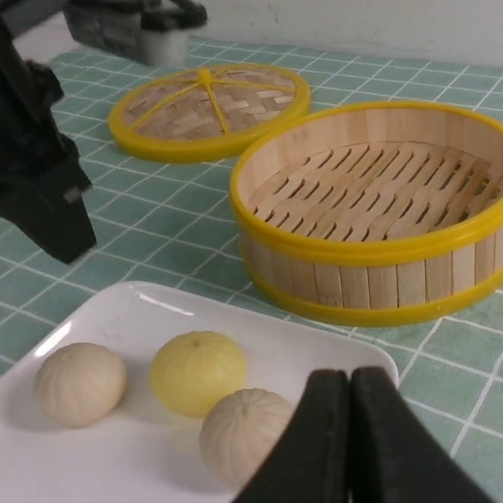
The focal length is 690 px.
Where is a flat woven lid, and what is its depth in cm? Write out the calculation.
Location: (210, 107)
Opposite edges: (109, 128), (310, 99)
Apparent size = √((310 − 109)² + (128 − 99)²) = 203 px
Real size ≈ 19.8 cm
Depth = focal length × real size ÷ apparent size = 690 × 19.8 ÷ 203 = 67.3 cm
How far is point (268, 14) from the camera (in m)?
0.838
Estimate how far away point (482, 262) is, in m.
0.420
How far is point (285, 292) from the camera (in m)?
0.442
